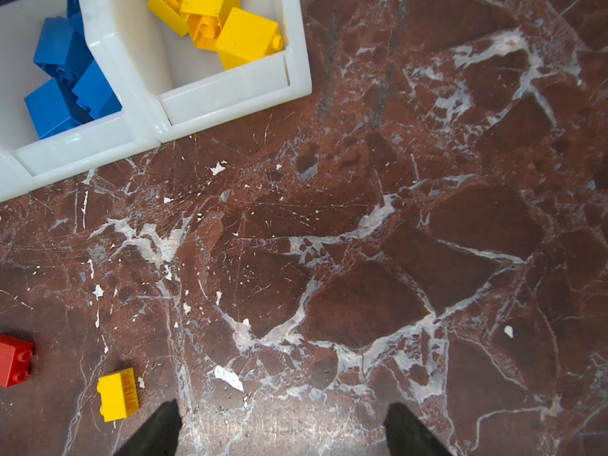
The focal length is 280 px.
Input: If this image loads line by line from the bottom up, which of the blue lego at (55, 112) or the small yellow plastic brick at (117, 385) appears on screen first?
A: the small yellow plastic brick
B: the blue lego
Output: A
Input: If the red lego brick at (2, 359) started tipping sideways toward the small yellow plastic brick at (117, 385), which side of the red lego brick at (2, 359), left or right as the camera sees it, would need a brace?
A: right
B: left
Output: A
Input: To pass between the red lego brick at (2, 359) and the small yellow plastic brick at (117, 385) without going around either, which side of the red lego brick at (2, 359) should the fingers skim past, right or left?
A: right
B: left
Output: A
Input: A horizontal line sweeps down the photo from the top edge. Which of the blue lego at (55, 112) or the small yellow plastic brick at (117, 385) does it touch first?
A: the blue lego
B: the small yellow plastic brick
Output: A
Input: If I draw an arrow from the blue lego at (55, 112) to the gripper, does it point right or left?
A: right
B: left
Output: A
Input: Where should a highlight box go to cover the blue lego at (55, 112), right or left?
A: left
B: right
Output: A
